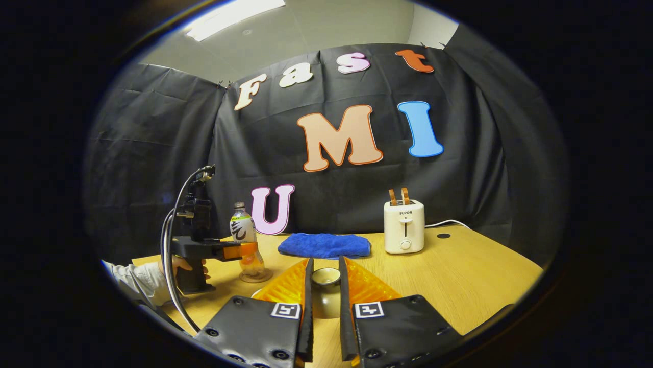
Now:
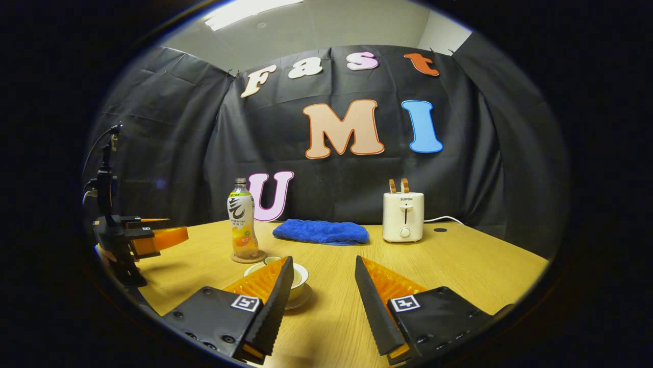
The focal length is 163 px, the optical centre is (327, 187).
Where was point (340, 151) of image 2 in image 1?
[338, 162]
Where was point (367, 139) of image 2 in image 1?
[364, 148]
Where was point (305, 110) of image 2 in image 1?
[299, 121]
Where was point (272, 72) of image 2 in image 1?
[262, 81]
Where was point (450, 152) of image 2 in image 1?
[451, 153]
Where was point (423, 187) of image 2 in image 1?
[425, 193]
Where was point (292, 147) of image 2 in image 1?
[291, 160]
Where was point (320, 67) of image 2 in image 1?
[310, 73]
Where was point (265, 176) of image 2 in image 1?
[267, 190]
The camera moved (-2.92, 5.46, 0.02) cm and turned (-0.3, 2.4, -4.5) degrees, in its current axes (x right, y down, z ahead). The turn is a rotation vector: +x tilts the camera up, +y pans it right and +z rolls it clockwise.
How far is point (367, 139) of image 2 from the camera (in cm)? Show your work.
Same point in image 1: (364, 148)
Lens distortion: too large to triangulate
Depth ≈ 68.4 cm
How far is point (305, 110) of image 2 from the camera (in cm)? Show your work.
Same point in image 1: (299, 121)
Lens distortion: too large to triangulate
Depth ≈ 77.6 cm
